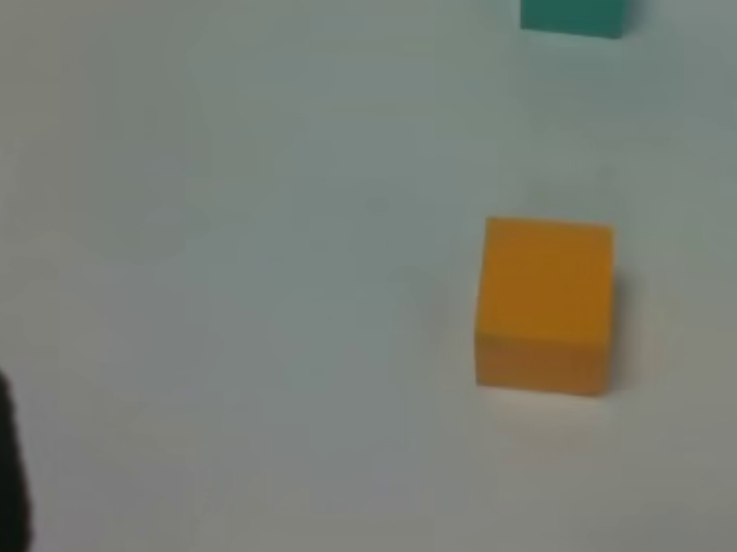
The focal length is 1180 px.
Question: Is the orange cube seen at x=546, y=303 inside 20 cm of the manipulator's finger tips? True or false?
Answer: False

